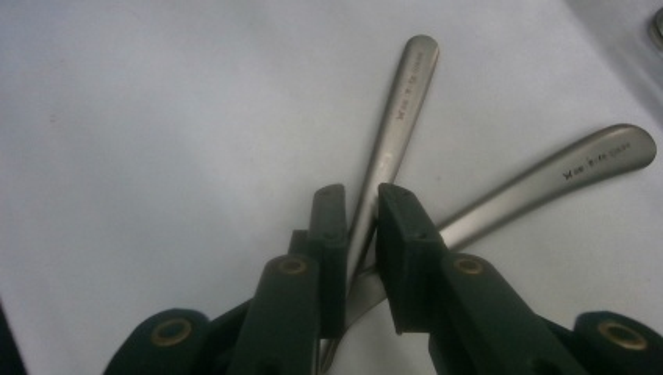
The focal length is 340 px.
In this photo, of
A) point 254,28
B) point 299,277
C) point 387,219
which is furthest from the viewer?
point 254,28

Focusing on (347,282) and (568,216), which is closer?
(347,282)

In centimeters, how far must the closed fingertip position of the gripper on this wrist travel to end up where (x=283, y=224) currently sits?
2.5

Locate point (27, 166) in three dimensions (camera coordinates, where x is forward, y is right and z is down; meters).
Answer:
(0.114, -0.102, -0.007)

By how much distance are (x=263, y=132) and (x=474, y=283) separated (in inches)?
3.37

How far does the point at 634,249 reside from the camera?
0.388 ft

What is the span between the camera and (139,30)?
12.6 cm

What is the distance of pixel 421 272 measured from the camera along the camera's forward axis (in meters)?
0.070

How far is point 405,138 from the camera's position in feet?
0.397

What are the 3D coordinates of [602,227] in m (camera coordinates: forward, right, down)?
(0.119, 0.096, 0.014)

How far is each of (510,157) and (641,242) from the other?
54 millimetres

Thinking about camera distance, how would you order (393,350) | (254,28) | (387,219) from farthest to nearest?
(254,28) → (393,350) → (387,219)

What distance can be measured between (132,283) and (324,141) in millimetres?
78

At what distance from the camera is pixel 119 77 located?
0.122 meters

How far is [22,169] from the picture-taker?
113mm

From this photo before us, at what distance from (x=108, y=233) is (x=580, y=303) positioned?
15.9cm

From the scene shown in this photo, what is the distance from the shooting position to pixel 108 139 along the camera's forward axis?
0.117 metres

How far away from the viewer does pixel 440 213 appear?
117mm

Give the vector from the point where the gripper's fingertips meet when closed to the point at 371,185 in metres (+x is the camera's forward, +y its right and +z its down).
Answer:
(0.004, 0.005, -0.007)

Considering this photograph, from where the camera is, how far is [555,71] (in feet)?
0.433

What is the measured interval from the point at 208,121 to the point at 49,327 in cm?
8.1

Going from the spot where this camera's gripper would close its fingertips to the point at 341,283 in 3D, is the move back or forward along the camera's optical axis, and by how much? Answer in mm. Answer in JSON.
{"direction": "back", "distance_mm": 41}

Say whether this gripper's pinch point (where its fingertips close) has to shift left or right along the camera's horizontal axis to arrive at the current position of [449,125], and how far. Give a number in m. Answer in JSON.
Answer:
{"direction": "right", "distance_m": 0.035}

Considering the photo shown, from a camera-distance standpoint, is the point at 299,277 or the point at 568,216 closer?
the point at 299,277

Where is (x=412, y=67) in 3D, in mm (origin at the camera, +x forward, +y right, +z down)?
(127, 30, -45)

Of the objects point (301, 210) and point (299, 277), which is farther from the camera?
point (301, 210)

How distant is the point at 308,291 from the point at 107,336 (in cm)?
8.3
